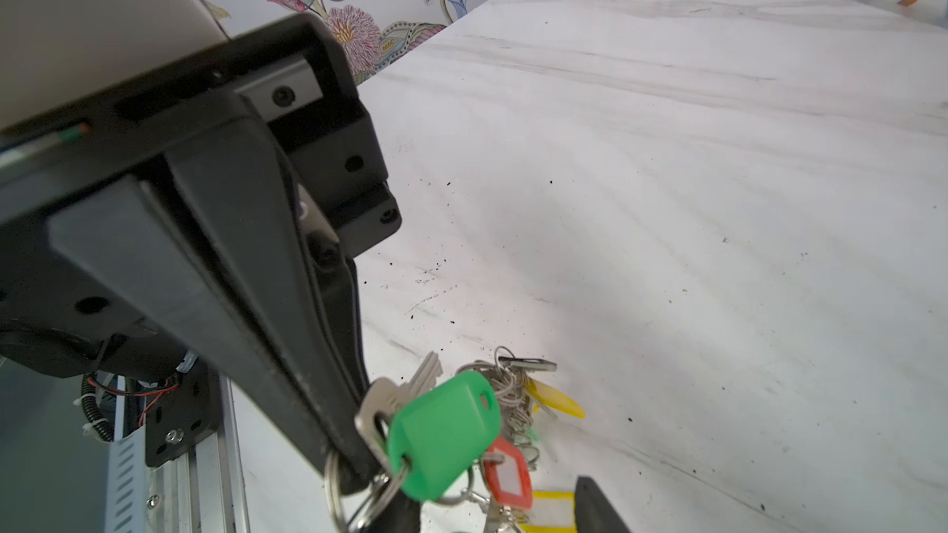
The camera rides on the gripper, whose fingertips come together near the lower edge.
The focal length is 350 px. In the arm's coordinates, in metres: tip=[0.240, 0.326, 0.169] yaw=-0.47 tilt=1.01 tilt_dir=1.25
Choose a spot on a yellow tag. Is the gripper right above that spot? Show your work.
Yellow tag: pixel (549, 400)
Spot straight below the gripper: (547, 510)
Offset right in the image ~ 0.008 m
Offset up in the image ~ 0.064 m
Image right, in the arm's axes = (cos(yaw), sin(yaw)) = (cos(-0.47), sin(-0.47)) = (0.892, -0.453)
Image up, in the arm's axes = (-sin(yaw), cos(yaw)) = (0.453, 0.892)
Move = offset right * image right + offset up * image up = 0.008 * (0.892, -0.453) + 0.064 * (0.453, 0.892) = (0.036, 0.053) m
Target = tip + move = (0.240, 0.326) + (0.036, 0.053) = (0.276, 0.379) m
Length of the move = sqrt(0.036**2 + 0.053**2) = 0.064 m
Lined up (within 0.02 m)? 0.064 >= 0.02, so no
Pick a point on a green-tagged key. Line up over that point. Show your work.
Green-tagged key: pixel (444, 428)
Spot straight below the gripper: (547, 510)
Offset right in the image ~ -0.006 m
Offset up in the image ~ 0.015 m
Image right, in the arm's axes = (cos(yaw), sin(yaw)) = (cos(-0.47), sin(-0.47)) = (0.892, -0.453)
Image up, in the arm's axes = (-sin(yaw), cos(yaw)) = (0.453, 0.892)
Move = offset right * image right + offset up * image up = -0.006 * (0.892, -0.453) + 0.015 * (0.453, 0.892) = (0.001, 0.016) m
Target = tip + move = (0.240, 0.326) + (0.001, 0.016) = (0.241, 0.342) m
Length of the move = sqrt(0.001**2 + 0.016**2) = 0.016 m
Lined up before the move (within 0.02 m)? 0.016 < 0.02, so yes
